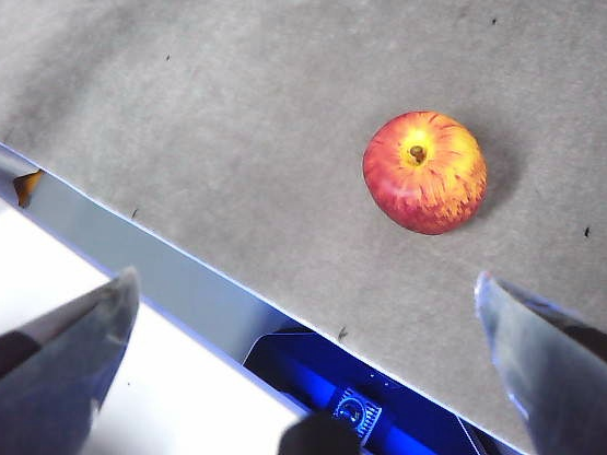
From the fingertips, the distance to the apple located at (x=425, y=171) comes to 6.3 in.
